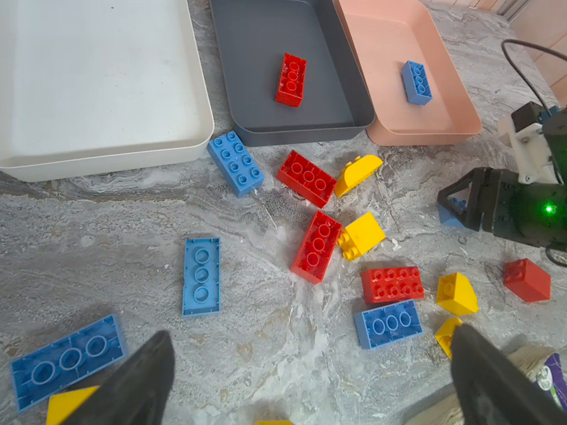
Where does the white tray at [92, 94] sit, left or right, with respect to the gripper? Return JSON. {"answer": "left"}
Find: distance between gripper tips and the blue brick at [86, 352]. [centimetres] Return JSON. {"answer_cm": 23.0}
Distance from the jaw tips to the white tray along the approach axis? [centimetres] Return JSON. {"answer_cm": 27.3}
